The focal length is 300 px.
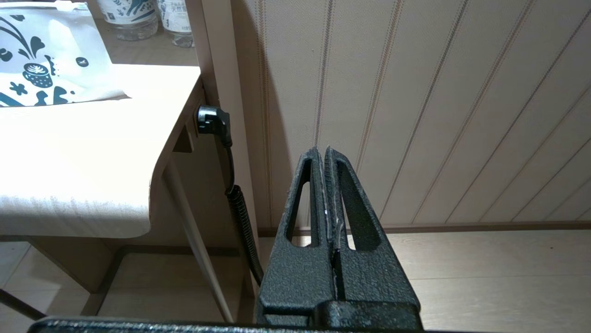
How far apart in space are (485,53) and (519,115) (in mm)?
237

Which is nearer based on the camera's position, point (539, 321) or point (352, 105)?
point (352, 105)

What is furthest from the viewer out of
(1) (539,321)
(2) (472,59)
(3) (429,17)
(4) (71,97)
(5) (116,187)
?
(1) (539,321)

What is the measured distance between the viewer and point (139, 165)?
29.5 centimetres

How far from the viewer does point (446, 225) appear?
1.15m

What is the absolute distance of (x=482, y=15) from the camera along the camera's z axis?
0.58 m

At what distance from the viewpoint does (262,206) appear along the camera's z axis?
1.01 meters

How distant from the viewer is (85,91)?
1.173 feet

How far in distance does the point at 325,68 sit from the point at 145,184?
0.48 m

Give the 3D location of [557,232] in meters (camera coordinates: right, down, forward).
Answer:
(0.968, 0.248, 1.087)

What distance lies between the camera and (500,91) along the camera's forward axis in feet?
2.31

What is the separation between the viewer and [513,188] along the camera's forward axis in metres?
0.98

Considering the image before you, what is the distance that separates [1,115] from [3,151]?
0.243 ft

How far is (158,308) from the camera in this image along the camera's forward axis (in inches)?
38.18

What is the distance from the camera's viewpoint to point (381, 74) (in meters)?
0.66

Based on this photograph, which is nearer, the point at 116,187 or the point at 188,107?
the point at 116,187

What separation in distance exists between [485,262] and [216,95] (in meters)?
1.05

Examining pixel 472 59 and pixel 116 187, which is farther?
pixel 472 59

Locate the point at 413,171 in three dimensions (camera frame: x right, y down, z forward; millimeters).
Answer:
(356, 16, 906)

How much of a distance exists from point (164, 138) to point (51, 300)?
3.440 ft

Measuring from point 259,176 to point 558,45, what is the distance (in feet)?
2.56

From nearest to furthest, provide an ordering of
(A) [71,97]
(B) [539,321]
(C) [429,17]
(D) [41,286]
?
(A) [71,97] → (C) [429,17] → (B) [539,321] → (D) [41,286]

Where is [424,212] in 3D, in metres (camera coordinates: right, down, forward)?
(0.464, 0.170, 1.077)
